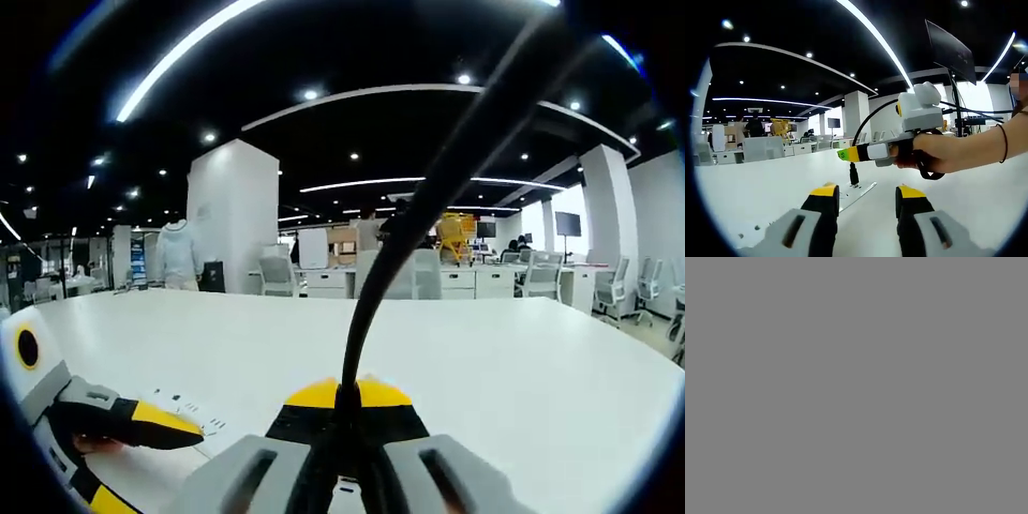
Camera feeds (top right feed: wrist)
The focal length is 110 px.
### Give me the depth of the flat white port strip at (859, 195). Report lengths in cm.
17.6 cm

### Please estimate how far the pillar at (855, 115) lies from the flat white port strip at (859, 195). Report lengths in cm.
411.2 cm

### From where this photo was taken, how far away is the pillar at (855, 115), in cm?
421.2 cm

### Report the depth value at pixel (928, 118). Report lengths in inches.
5.6 in

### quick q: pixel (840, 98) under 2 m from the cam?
no

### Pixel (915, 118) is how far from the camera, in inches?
5.8 in

